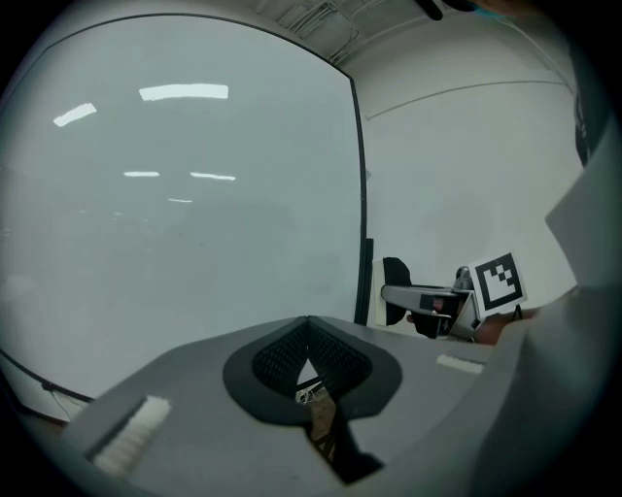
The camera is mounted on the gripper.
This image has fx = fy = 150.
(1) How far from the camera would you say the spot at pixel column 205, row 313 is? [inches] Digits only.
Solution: 6.1
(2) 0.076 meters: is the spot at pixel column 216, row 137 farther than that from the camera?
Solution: Yes
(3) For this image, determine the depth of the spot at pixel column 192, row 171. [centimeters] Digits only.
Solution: 14.3
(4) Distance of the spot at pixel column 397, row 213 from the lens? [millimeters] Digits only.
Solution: 778
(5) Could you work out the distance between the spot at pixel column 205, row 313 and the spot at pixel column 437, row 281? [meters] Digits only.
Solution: 0.907
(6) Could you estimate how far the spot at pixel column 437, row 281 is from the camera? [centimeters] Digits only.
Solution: 59.9
